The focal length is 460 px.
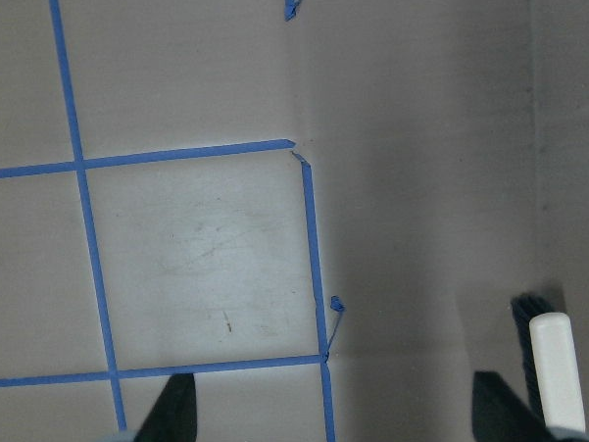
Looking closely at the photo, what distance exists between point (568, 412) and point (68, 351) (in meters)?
0.523

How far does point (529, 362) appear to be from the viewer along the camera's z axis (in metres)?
0.471

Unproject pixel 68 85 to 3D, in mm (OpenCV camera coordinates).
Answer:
(-228, -137, 467)

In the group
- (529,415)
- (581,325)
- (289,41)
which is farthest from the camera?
(581,325)

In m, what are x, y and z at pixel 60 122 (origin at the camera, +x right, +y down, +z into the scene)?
(-0.239, -0.101, 0.474)

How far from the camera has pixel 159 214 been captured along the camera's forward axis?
485 mm

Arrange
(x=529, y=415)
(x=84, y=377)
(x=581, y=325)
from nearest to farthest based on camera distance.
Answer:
(x=529, y=415), (x=581, y=325), (x=84, y=377)

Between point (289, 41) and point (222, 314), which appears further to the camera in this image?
point (222, 314)

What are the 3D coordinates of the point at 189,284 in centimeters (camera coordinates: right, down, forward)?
(-11.2, 6.8, 49.4)

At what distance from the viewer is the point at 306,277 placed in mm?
486

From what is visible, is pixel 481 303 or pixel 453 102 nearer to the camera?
pixel 453 102

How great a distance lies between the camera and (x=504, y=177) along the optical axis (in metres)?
0.461

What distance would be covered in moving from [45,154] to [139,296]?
177mm

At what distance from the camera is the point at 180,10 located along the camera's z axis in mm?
447

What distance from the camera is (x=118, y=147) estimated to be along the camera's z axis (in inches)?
18.73

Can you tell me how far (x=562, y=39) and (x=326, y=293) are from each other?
34.4 centimetres

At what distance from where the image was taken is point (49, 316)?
1.669 ft

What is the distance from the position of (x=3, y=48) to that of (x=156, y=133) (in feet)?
0.564

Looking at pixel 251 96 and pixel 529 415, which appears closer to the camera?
pixel 529 415

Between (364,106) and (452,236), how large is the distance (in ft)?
0.533

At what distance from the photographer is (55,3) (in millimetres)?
452

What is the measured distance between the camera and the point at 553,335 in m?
0.426

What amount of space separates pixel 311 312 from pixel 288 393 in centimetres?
9.6
